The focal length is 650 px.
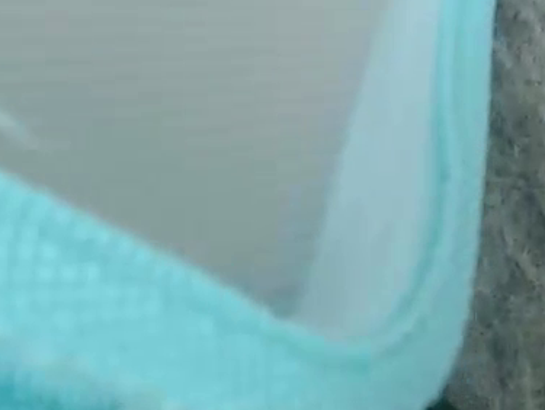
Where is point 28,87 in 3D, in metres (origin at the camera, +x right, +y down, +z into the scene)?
(-0.056, -0.027, 0.154)

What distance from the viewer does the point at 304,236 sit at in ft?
0.518

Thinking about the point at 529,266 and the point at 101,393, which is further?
the point at 529,266

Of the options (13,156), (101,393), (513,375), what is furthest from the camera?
(513,375)

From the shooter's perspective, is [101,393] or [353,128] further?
[353,128]

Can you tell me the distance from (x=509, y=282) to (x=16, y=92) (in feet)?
0.434

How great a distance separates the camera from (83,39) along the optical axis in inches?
6.15

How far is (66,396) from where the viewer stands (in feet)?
0.286

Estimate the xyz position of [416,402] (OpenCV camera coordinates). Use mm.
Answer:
(21, 29, 97)

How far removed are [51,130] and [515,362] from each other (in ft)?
0.431

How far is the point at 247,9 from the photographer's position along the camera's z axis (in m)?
0.162

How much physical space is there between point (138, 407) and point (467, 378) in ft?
0.365

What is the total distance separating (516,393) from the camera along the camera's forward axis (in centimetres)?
17.3

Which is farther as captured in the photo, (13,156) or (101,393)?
(13,156)

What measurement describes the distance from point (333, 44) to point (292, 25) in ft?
0.037

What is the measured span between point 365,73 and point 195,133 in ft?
0.149

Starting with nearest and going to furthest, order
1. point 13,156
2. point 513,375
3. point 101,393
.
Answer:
point 101,393 < point 13,156 < point 513,375

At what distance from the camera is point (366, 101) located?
6.43 inches

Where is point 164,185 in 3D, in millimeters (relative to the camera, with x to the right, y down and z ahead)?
(-25, -5, 155)

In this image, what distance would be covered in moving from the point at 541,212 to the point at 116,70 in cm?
11.7

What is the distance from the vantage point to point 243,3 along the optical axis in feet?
0.530

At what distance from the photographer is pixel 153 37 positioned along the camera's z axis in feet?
0.519

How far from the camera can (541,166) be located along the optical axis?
17.7cm
